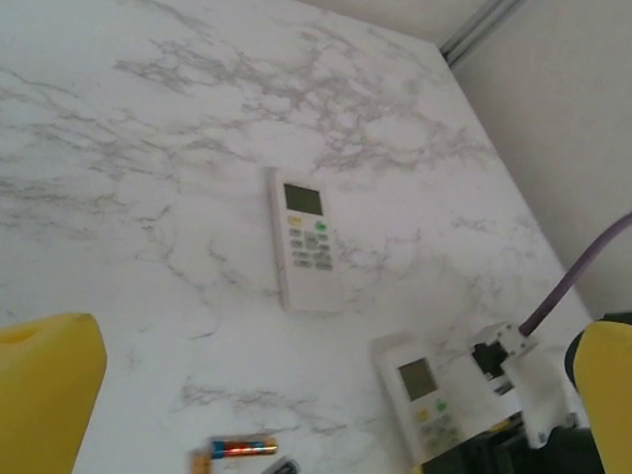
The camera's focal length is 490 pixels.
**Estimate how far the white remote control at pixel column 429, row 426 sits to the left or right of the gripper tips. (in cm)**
That's 7.1 cm right.

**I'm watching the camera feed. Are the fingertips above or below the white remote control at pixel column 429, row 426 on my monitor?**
In the camera image, the fingertips are above the white remote control at pixel column 429, row 426.

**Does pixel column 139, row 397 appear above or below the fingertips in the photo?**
In the photo, pixel column 139, row 397 is below the fingertips.

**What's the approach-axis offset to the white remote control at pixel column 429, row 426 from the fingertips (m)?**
Roughly 0.178 m.

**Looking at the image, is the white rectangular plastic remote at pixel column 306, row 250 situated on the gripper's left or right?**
Pretty sure it's left.

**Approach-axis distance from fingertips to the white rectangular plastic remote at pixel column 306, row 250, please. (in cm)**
25.5 cm forward.

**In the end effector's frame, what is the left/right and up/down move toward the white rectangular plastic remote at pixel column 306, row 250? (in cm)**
It's 3.0 cm left and 16.5 cm down.

